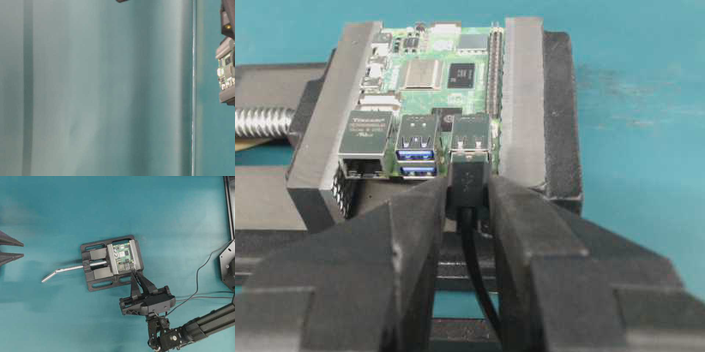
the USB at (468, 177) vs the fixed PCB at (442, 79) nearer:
the USB
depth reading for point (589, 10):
13.7 inches
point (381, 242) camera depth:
3.6 inches
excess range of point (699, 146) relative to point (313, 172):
2.7 inches
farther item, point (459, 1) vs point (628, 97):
point (459, 1)
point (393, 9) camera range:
14.4 inches
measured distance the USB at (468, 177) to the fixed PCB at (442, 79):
2.9 inches
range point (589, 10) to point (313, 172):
8.8 inches
